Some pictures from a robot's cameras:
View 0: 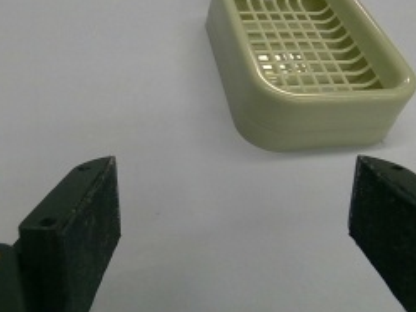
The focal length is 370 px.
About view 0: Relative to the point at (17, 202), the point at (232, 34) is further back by 4.1 cm.
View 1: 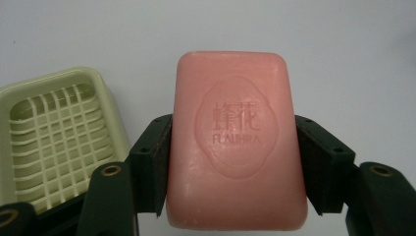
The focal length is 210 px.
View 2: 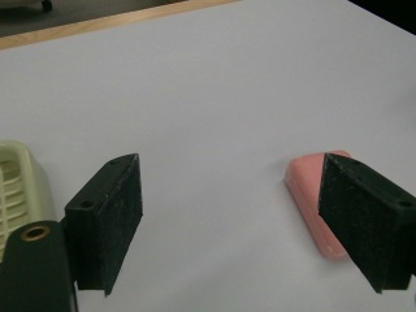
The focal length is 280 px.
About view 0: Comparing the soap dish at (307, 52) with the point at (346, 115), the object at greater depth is the soap dish at (307, 52).
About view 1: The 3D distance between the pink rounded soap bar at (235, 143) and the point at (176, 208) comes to 2.9 cm.
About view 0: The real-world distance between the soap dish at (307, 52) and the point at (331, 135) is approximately 5.6 cm.
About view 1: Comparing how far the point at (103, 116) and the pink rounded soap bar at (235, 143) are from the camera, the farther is the point at (103, 116).
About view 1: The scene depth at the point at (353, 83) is 24.4 cm.
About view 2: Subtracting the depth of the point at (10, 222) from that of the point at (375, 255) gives -10.7 cm.
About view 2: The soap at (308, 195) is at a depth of 20.5 cm.
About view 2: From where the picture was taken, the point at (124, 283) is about 17.9 cm away.
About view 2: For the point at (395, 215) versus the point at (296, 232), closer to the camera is the point at (395, 215).
